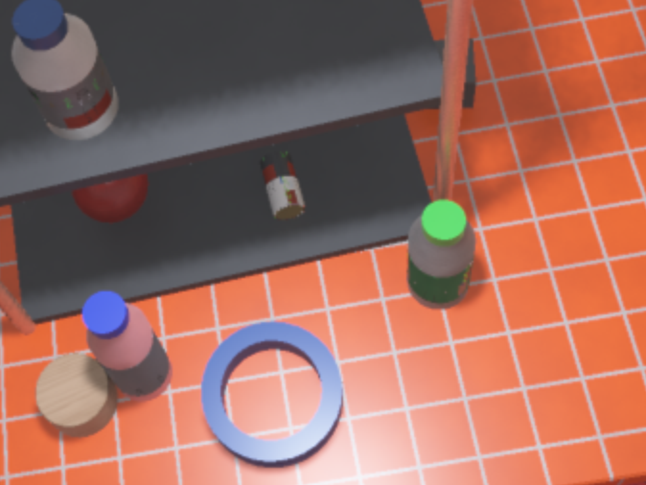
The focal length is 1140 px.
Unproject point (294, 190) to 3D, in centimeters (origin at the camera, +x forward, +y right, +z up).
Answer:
(91.1, -2.3, 4.2)

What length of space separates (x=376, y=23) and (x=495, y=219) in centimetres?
24.4

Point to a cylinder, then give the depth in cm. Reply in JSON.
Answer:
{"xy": [75, 395], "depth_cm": 85.4}

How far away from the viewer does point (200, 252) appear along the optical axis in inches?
36.22

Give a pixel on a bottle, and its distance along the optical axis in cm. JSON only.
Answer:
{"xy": [439, 255], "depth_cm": 82.0}

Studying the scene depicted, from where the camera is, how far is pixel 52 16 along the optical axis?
2.098 ft

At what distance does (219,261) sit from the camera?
36.06 inches

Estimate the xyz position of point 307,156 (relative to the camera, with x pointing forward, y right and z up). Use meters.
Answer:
(0.949, -0.013, 0.072)

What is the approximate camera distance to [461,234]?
80.5 centimetres

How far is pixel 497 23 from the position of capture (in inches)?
39.54

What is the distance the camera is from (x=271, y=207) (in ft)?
3.058

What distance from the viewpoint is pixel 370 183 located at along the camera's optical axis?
0.936 m

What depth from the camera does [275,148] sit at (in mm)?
953
